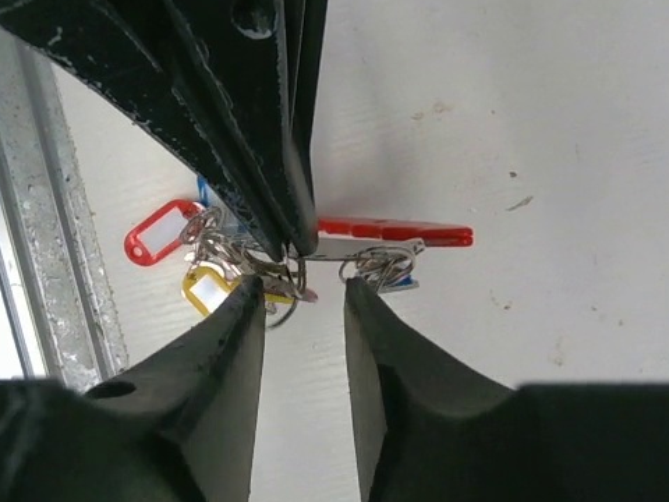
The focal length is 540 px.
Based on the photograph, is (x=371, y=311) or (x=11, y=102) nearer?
(x=371, y=311)

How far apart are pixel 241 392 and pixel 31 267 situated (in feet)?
0.847

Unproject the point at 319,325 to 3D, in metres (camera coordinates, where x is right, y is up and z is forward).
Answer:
(-0.008, -0.041, 0.304)

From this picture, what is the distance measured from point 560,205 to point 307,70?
20.1 centimetres

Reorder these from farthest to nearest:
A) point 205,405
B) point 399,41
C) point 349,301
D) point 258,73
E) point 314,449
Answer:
1. point 314,449
2. point 399,41
3. point 349,301
4. point 258,73
5. point 205,405

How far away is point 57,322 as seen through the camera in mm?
305

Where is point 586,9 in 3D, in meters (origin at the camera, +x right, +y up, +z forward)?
(0.134, 0.129, 0.287)

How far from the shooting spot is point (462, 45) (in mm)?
288

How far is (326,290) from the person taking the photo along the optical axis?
0.990 feet

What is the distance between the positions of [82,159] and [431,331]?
0.215 m

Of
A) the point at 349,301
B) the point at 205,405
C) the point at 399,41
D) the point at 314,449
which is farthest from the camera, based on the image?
the point at 314,449

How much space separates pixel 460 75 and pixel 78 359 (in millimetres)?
266

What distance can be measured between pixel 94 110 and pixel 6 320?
0.131 meters

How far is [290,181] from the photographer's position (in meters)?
0.130

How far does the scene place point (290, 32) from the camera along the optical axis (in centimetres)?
12.6

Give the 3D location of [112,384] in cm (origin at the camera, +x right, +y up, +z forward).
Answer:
(-3.1, -1.8, 7.5)

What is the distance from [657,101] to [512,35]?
86mm

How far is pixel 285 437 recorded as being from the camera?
31.0 centimetres

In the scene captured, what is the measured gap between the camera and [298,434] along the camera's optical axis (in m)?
0.310

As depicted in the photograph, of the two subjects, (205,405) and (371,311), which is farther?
(371,311)

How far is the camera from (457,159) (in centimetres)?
29.5

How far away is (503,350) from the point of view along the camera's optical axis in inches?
12.06

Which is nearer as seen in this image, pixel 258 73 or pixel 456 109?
pixel 258 73
